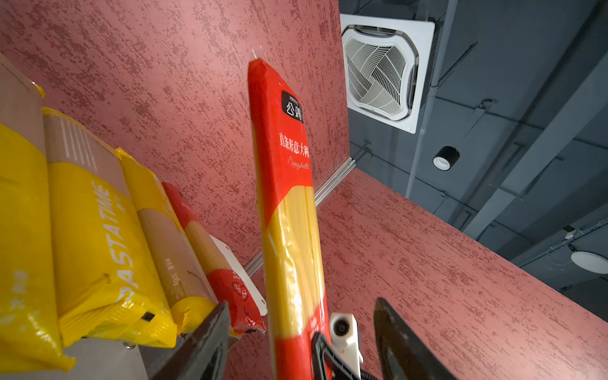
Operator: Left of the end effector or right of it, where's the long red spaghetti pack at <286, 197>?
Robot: Left.
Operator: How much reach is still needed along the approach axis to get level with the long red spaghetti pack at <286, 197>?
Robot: 90 millimeters.
